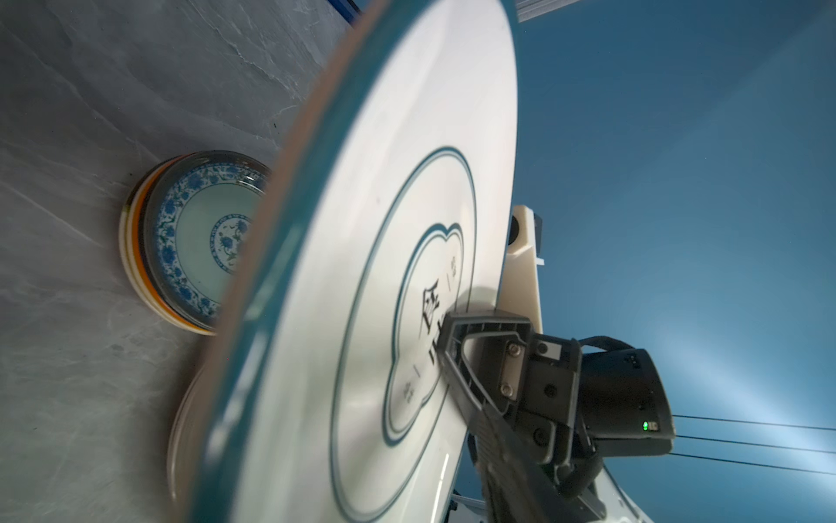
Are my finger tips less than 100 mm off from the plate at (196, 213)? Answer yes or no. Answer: No
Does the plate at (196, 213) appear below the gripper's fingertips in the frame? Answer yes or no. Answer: No
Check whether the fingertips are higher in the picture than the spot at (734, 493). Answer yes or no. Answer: Yes
